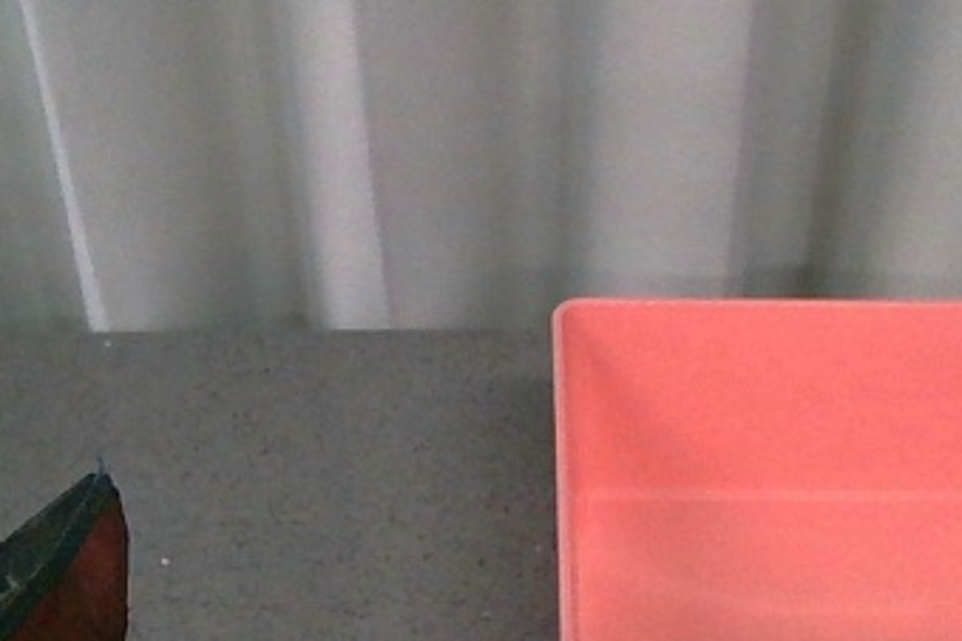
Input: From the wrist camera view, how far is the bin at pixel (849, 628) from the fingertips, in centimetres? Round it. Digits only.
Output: 41
